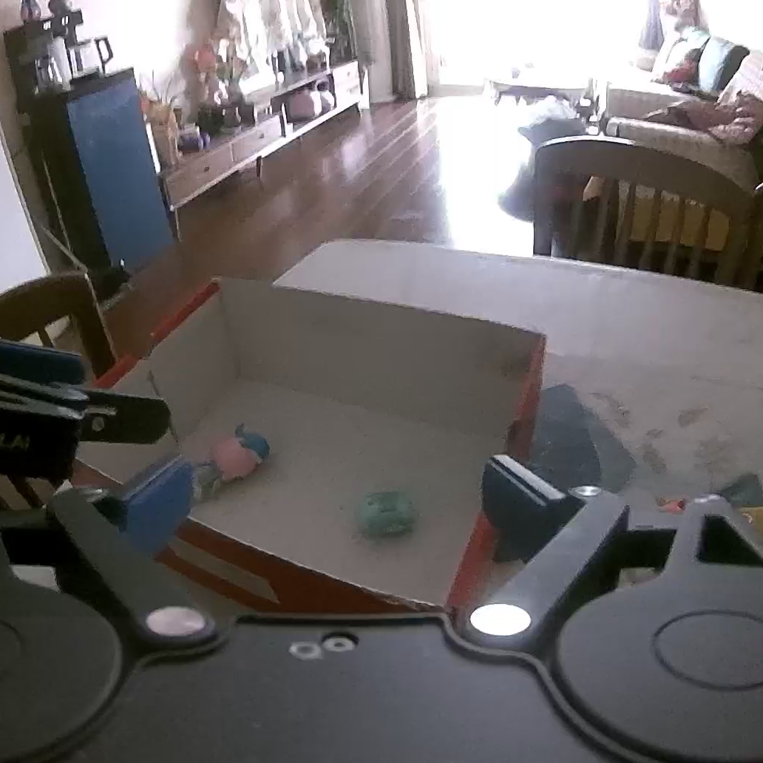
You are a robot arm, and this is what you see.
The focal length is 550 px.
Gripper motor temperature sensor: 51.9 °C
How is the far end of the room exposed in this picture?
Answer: It is overexposed, with bright daylight washing out the window area.
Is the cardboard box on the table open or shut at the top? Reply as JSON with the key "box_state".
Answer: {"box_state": "open"}
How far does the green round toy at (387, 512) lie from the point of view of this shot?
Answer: 36.1 centimeters
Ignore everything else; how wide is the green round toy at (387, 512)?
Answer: 4.0 centimeters
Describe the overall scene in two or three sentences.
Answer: A gripper with two dark fingers is held over a shallow cardboard box on a table, with a couple of small colourful items inside the box. Beyond the table is a living room with a shiny wooden floor, a long low cabinet along the left wall and a sofa with cushions on the right. Wooden chairs stand near the table.
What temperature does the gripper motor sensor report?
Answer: The gripper motor sensor reports 51.9 °C.
